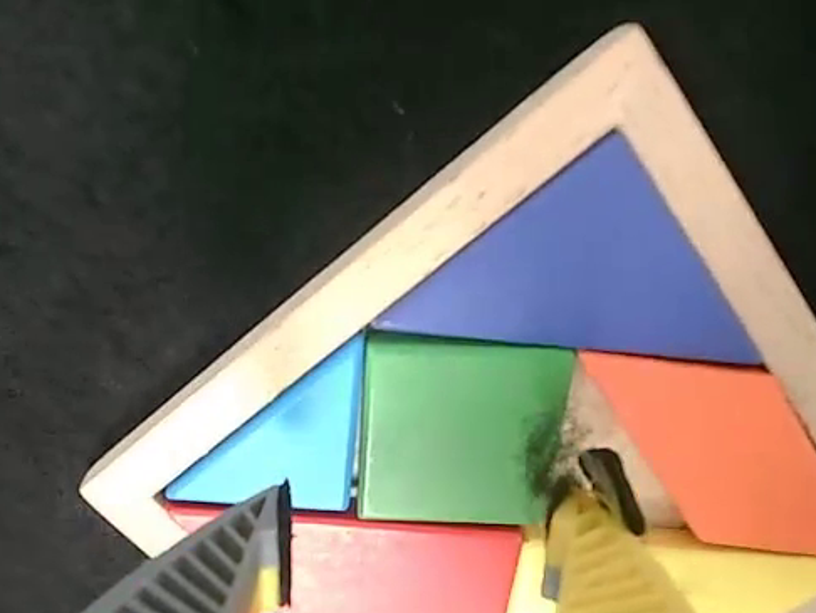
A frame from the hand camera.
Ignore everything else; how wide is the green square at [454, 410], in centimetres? 3.1 centimetres.
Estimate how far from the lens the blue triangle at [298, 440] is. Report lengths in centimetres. 13.3 centimetres.
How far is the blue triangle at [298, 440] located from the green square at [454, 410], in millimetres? 27 millimetres.
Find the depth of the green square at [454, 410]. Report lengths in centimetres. 12.9 centimetres.
